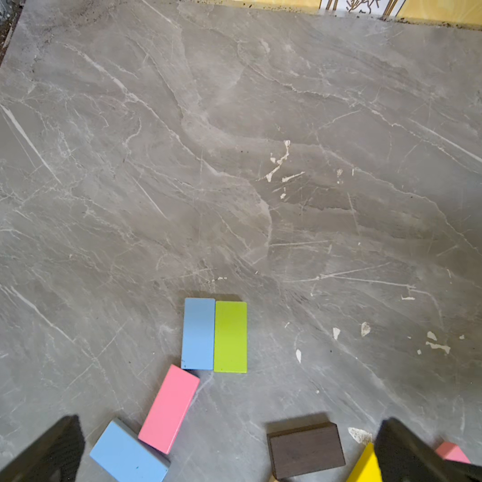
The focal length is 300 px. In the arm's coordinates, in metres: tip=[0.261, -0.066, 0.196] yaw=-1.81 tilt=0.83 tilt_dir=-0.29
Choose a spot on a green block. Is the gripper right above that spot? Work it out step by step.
Green block: pixel (231, 311)
Where the gripper would land: (212, 402)
Gap right in the picture ≈ 0.017 m
Gap up in the picture ≈ 0.073 m
Picture right, in the arm's axes = (cos(yaw), sin(yaw)) = (cos(-1.81), sin(-1.81)) = (-0.237, -0.972)
Picture up, in the arm's axes = (-sin(yaw), cos(yaw)) = (0.972, -0.237)
Move = gap right × picture right + gap up × picture up = 0.017 × (-0.237, -0.972) + 0.073 × (0.972, -0.237) = (0.067, -0.034) m
Target = tip + move = (0.261, -0.066) + (0.067, -0.034) = (0.328, -0.100) m
Distance to move = √(0.067² + (-0.034)²) = 0.075 m
Lined up (within 0.02 m)? 0.075 ≥ 0.02, so no
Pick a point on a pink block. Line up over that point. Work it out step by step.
Pink block: pixel (159, 432)
Where the gripper would land: (212, 402)
Gap right in the picture ≈ -0.044 m
Gap up in the picture ≈ -0.021 m
Picture right, in the arm's axes = (cos(yaw), sin(yaw)) = (cos(-1.81), sin(-1.81)) = (-0.237, -0.972)
Picture up, in the arm's axes = (-sin(yaw), cos(yaw)) = (0.972, -0.237)
Move = gap right × picture right + gap up × picture up = -0.044 × (-0.237, -0.972) + (-0.021) × (0.972, -0.237) = (-0.010, 0.048) m
Target = tip + move = (0.261, -0.066) + (-0.010, 0.048) = (0.251, -0.018) m
Distance to move = √((-0.010)² + 0.048²) = 0.049 m
Lined up to begin with (within 0.02 m)? 0.049 ≥ 0.02, so no
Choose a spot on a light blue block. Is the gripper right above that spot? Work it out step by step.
Light blue block: pixel (138, 466)
Where the gripper would land: (212, 402)
Gap right in the picture ≈ -0.060 m
Gap up in the picture ≈ -0.044 m
Picture right, in the arm's axes = (cos(yaw), sin(yaw)) = (cos(-1.81), sin(-1.81)) = (-0.237, -0.972)
Picture up, in the arm's axes = (-sin(yaw), cos(yaw)) = (0.972, -0.237)
Move = gap right × picture right + gap up × picture up = -0.060 × (-0.237, -0.972) + (-0.044) × (0.972, -0.237) = (-0.029, 0.069) m
Target = tip + move = (0.261, -0.066) + (-0.029, 0.069) = (0.232, 0.003) m
Distance to move = √((-0.029)² + 0.069²) = 0.075 m
Lined up (within 0.02 m)? 0.075 ≥ 0.02, so no
